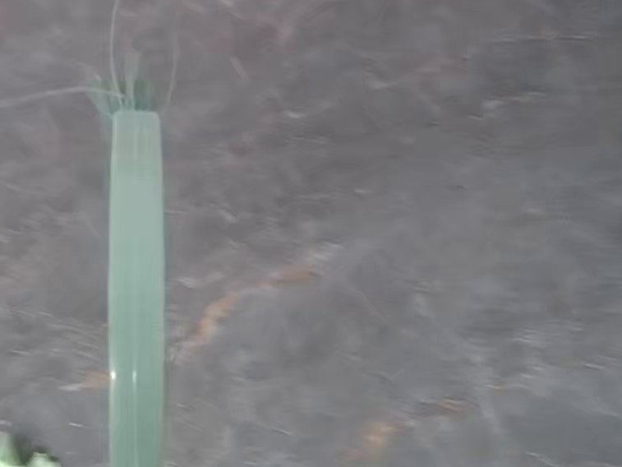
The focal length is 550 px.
Q1. Depth estimate for the point at (550, 47), please. (in inches)
A1. 17.0 inches.

Q2. Depth estimate for the point at (587, 317), please. (in inches)
A2. 14.6 inches.

Q3. Depth estimate for the point at (267, 265), please. (in inches)
A3. 14.1 inches.

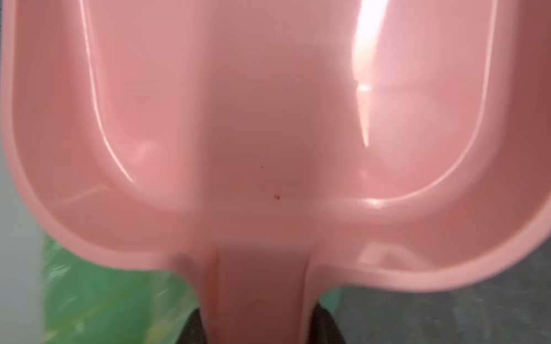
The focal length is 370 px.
Q4. Depth estimate for the point at (296, 294), please. (in inches)
A4. 3.4 inches.

Q5. Depth estimate for the point at (305, 77), please. (in inches)
A5. 4.1 inches.

Q6. Depth estimate for the point at (53, 48), please. (in inches)
A6. 4.0 inches.

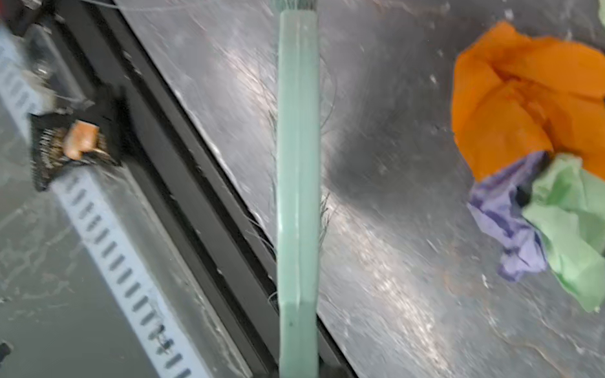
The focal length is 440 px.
Q7. Depth estimate for the point at (590, 249), please. (in inches)
A7. 8.2 inches.

Q8. Depth estimate for the point at (337, 25), please. (in inches)
A8. 9.4 inches.

Q9. Depth estimate for the point at (122, 33), please. (in inches)
A9. 11.5 inches.

